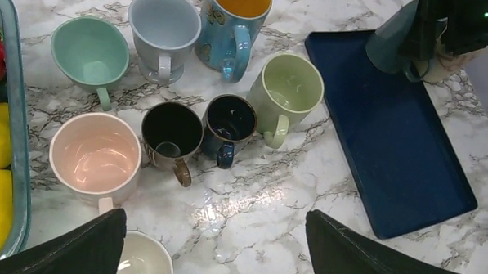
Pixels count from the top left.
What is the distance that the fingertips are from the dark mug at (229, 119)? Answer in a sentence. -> The distance separating the dark mug at (229, 119) from the fingertips is 30.2cm.
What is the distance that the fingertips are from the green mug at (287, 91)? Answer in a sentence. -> The distance separating the green mug at (287, 91) from the fingertips is 37.4cm.
